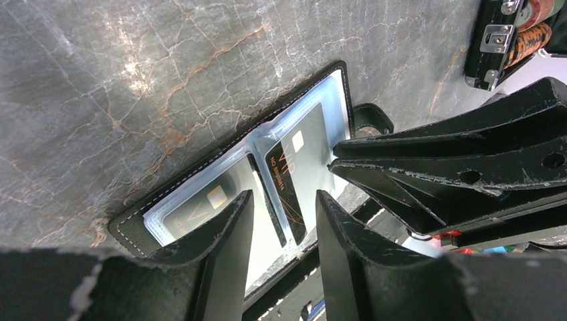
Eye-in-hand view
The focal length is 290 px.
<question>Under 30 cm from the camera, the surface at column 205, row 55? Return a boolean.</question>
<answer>True</answer>
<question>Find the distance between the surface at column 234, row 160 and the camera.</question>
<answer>Close to 14.7 cm.</answer>
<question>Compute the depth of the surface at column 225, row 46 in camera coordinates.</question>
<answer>It's about 12.9 cm away.</answer>
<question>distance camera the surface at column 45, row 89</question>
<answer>Its depth is about 9.1 cm.</answer>
